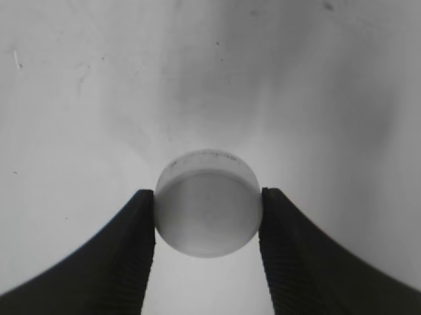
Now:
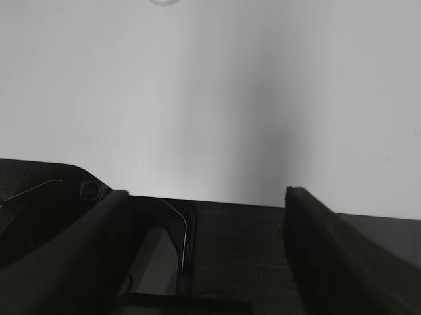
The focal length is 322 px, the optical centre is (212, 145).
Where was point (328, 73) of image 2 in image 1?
out of view
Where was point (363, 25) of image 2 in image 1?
out of view
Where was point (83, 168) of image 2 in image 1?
out of view
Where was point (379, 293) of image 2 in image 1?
on the gripper
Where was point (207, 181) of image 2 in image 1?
out of view
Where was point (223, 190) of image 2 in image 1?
out of view
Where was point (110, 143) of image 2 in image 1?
out of view
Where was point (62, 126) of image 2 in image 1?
out of view
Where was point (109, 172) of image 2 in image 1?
out of view
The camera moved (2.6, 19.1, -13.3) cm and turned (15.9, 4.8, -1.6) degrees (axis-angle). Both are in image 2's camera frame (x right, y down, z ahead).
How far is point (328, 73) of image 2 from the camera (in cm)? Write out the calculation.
In image 1: out of view, so can't triangulate
Depth ≈ 30.4 cm
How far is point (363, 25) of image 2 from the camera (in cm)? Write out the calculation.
In image 1: out of view, so can't triangulate
Depth ≈ 30.3 cm
